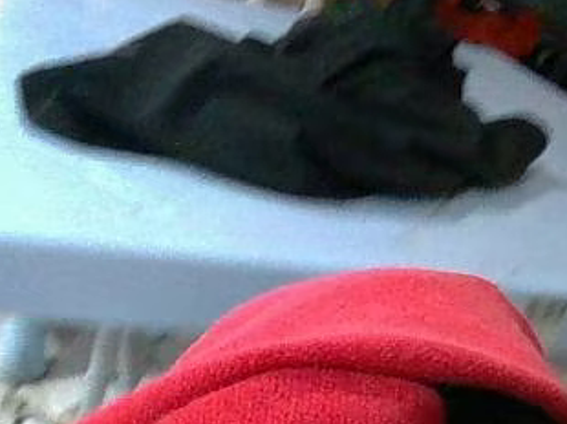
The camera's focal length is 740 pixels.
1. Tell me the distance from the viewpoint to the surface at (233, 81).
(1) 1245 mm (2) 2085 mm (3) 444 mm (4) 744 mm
3
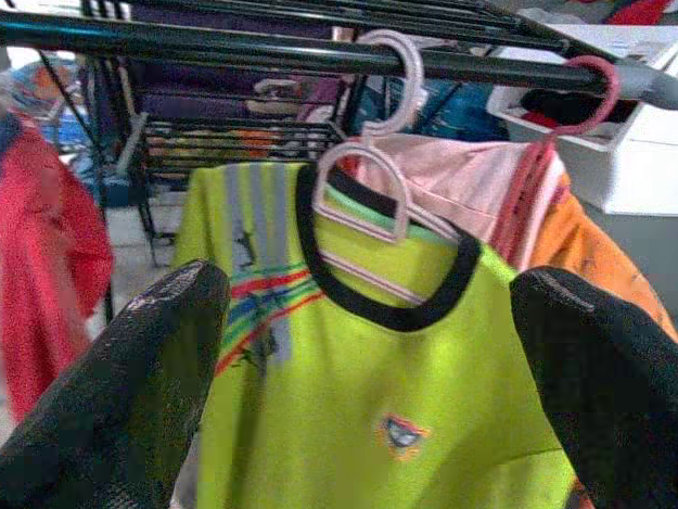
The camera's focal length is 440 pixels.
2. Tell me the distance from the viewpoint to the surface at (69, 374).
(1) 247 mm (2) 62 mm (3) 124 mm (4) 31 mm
2
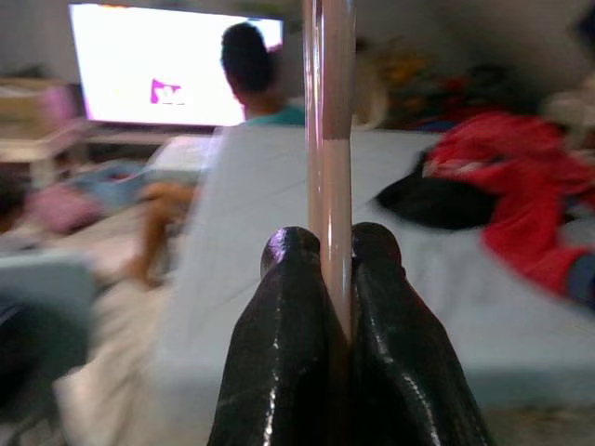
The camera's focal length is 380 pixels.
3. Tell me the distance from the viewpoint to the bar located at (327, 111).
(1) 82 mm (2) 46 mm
1
